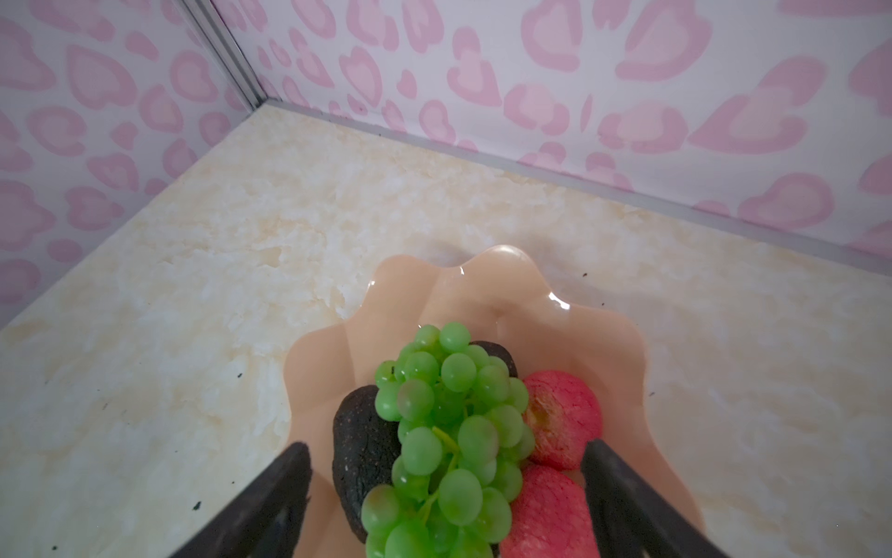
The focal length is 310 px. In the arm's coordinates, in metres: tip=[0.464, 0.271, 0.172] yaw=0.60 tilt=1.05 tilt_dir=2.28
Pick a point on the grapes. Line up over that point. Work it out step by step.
Grapes: pixel (459, 372)
Going straight down, the gripper lands at: (458, 468)
Error right in the picture ≈ 0.000 m
Error up in the picture ≈ 0.041 m
Picture right, in the arm's axes = (cos(yaw), sin(yaw)) = (cos(0.60), sin(0.60)) = (0.825, 0.565)
Picture up, in the arm's axes = (-sin(yaw), cos(yaw)) = (-0.565, 0.825)
Move = error right × picture right + error up × picture up = 0.000 × (0.825, 0.565) + 0.041 × (-0.565, 0.825) = (-0.023, 0.034) m
Target = tip + move = (0.464, 0.271) + (-0.023, 0.034) = (0.441, 0.305) m
Length of the move = √((-0.023)² + 0.034²) = 0.041 m
Lined up to begin with (within 0.02 m)? 0.041 ≥ 0.02, so no
